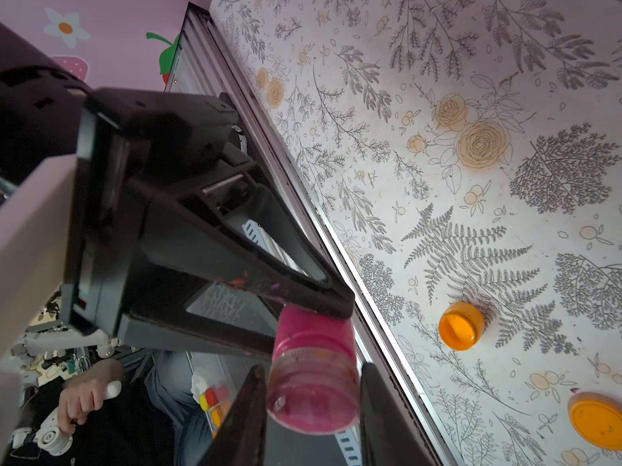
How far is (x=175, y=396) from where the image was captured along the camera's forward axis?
82.3 centimetres

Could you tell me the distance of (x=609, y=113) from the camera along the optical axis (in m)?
0.18

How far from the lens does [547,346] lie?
0.22 m

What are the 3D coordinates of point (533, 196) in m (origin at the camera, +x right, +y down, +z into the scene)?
(0.181, -0.028, 0.218)

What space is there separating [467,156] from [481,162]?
0.01 meters

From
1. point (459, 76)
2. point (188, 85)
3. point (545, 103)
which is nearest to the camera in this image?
point (545, 103)

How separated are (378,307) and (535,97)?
239 millimetres

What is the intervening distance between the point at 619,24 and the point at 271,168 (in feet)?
1.20

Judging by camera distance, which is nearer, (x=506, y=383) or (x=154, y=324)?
(x=154, y=324)

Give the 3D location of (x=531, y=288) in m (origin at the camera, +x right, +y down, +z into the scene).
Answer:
(0.185, 0.043, 0.226)

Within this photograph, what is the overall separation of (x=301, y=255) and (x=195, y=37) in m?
0.60

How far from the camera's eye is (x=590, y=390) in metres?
0.21

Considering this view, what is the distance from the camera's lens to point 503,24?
0.713 ft

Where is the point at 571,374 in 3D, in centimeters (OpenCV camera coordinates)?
(20.8, 10.5, 21.5)

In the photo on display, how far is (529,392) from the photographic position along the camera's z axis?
0.772 feet

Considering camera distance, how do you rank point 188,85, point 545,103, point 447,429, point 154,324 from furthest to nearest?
point 188,85 → point 447,429 → point 545,103 → point 154,324

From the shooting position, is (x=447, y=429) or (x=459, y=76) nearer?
(x=459, y=76)

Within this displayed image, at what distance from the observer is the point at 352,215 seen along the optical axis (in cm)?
34.0

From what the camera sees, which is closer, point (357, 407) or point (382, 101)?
point (357, 407)

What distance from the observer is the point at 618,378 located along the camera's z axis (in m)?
0.20

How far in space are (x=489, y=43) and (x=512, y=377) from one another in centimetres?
27.4

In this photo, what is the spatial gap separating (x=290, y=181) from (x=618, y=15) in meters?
0.34

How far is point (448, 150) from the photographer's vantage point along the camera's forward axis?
0.26m
